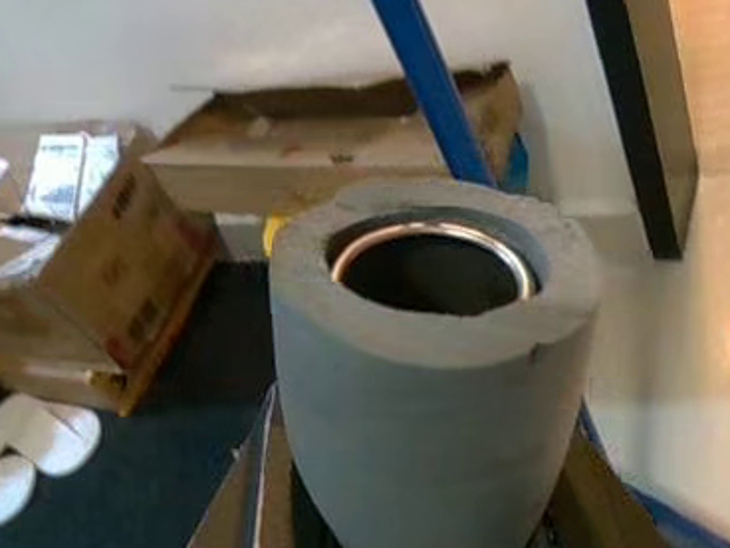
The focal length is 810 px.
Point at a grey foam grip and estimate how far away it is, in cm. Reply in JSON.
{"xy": [429, 421], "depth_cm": 5.9}
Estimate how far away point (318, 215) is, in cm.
7.6
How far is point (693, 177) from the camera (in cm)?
102.6
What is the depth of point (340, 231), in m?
0.072
